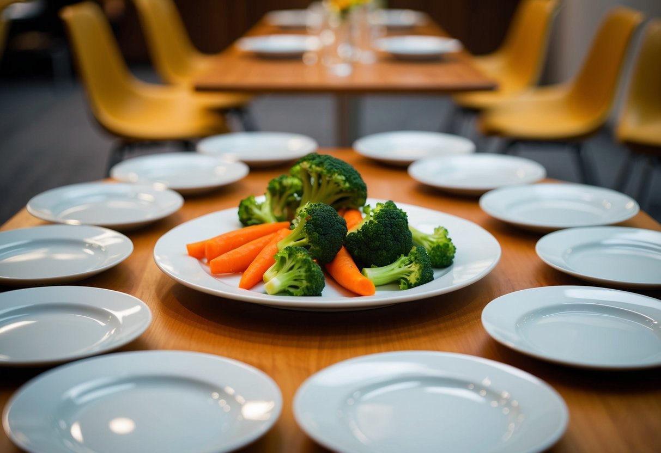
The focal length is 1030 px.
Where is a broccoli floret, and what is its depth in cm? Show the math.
Position in the image: (329, 182)
Endpoints: (292, 166), (366, 197)
Span in the image = √((366 - 292)² + (197 - 166)²) = 80 px
True span ≈ 9.2 cm
Depth = focal length × true span / span in the image = 1030 × 9.2 / 80 = 118.5 cm
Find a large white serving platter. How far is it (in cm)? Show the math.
Position in the image: (334, 294)
Endpoints: (157, 263), (497, 260)
Span in the image = √((497 - 157)² + (263 - 260)²) = 340 px
True span ≈ 36.2 cm
Depth = focal length × true span / span in the image = 1030 × 36.2 / 340 = 109.7 cm
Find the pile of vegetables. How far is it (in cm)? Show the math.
Position in the image: (323, 236)
Endpoints: (188, 244), (452, 244)
Span in the image = 452 - 188 = 264 px
True span ≈ 27.9 cm
Depth = focal length × true span / span in the image = 1030 × 27.9 / 264 = 108.9 cm
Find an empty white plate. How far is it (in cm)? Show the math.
Position in the image: (558, 205)
Endpoints: (480, 204), (638, 208)
Span in the image = √((638 - 480)² + (208 - 204)²) = 158 px
True span ≈ 21.0 cm
Depth = focal length × true span / span in the image = 1030 × 21.0 / 158 = 136.9 cm
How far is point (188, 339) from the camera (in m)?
1.00
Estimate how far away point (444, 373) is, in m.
0.90
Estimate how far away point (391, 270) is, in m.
1.06
